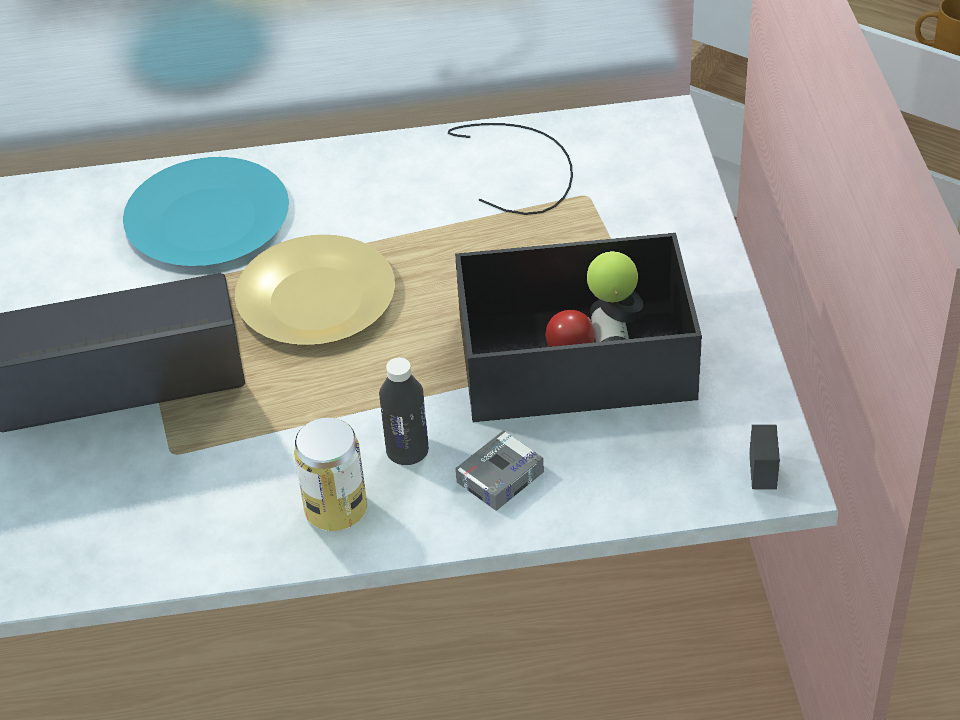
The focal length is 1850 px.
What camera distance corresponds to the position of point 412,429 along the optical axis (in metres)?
2.345

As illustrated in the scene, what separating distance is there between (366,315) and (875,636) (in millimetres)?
833

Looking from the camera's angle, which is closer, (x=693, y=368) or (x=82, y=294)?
(x=693, y=368)

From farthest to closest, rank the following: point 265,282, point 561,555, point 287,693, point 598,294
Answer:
point 287,693
point 265,282
point 598,294
point 561,555

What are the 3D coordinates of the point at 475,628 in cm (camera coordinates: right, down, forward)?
(-0.8, 47.2, 325.5)

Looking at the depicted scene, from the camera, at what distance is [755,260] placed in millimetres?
3018

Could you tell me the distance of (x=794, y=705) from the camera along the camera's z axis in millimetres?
3113

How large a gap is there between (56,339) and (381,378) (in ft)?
1.515

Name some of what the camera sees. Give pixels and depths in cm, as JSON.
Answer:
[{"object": "bottle", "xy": [403, 414], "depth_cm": 232.2}]

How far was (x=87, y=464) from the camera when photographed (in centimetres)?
241.6

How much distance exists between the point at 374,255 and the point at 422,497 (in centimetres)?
44.4

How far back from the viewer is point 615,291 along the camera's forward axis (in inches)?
95.97

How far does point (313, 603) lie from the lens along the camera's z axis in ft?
10.859

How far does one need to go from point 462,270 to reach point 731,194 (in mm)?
1326

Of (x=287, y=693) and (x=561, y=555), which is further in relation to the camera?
(x=287, y=693)

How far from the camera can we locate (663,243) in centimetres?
250.5

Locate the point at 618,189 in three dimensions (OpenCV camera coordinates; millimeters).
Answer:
(206, -254, 2755)

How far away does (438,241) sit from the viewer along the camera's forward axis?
2691 millimetres
